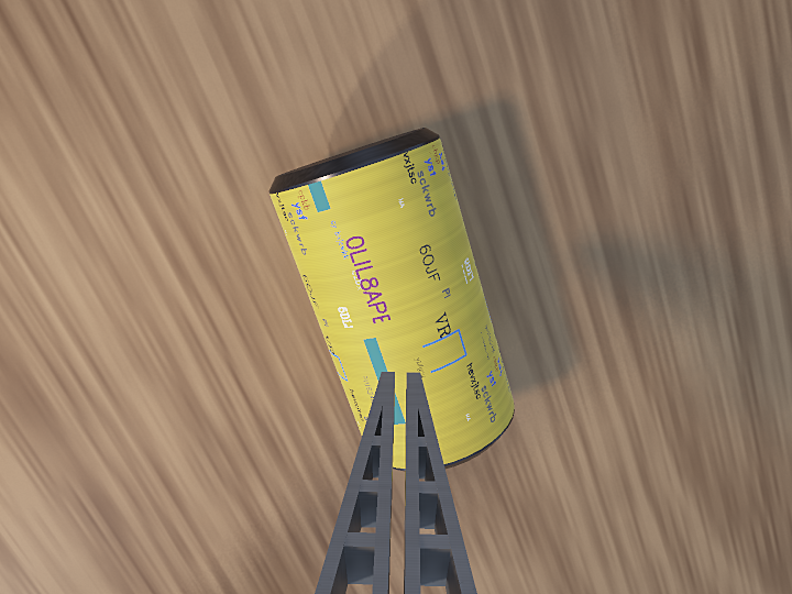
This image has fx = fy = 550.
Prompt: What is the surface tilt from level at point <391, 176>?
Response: 17°

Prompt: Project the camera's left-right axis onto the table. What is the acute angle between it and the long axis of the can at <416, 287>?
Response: 72°

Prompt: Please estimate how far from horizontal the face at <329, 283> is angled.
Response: 40°

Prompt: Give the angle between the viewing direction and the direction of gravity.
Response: 17°

